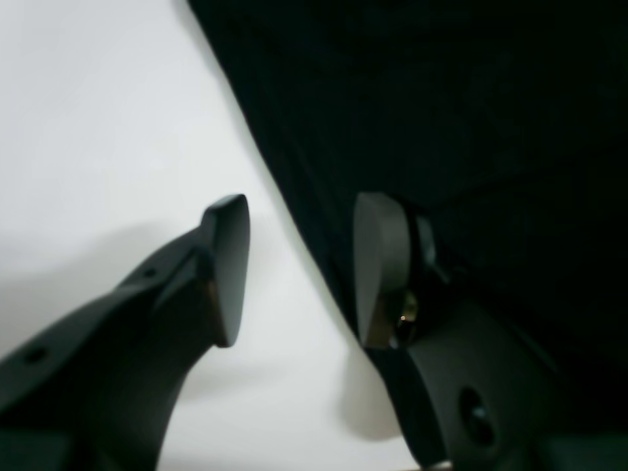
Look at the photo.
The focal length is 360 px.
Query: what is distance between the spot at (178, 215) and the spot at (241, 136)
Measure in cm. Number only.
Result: 5.2
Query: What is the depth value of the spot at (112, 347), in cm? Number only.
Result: 6.4
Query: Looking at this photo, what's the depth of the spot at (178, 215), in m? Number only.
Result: 0.179
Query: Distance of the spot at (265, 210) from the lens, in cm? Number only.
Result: 16.8
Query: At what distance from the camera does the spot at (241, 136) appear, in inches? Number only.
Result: 6.4
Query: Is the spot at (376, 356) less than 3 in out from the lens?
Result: no
